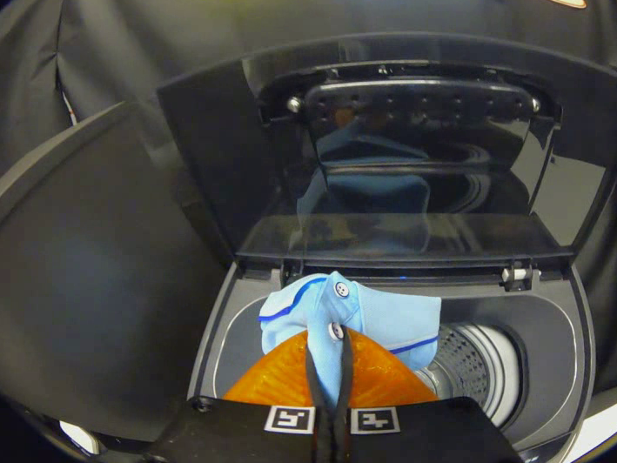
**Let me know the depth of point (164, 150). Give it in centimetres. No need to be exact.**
about 74 cm

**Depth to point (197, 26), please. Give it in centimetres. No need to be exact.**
about 50 cm

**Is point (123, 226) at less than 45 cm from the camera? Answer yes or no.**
yes

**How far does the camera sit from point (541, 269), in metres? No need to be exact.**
about 0.20 m

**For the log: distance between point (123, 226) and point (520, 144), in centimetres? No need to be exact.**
about 31 cm

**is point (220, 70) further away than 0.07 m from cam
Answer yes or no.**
yes

